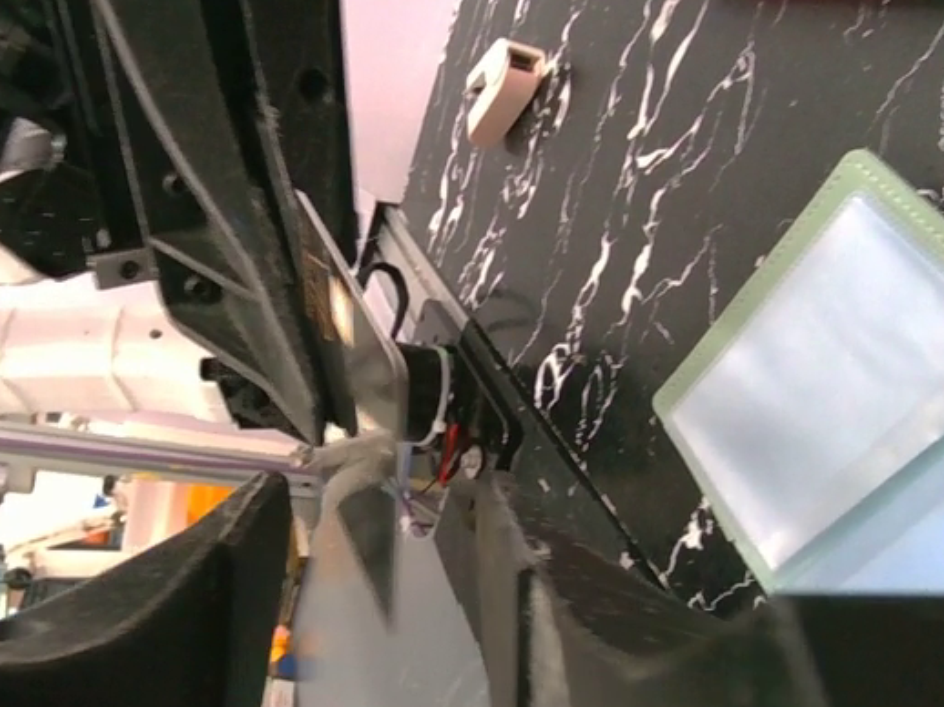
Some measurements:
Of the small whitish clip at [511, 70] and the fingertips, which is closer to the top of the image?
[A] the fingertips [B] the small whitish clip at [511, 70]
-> B
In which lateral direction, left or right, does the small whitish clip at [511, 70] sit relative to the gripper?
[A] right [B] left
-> A
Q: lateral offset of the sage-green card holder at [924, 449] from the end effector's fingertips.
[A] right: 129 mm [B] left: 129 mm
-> A
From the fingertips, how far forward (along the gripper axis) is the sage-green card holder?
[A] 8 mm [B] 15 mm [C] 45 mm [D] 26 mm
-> D
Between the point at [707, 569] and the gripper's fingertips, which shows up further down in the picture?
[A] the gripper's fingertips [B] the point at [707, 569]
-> B
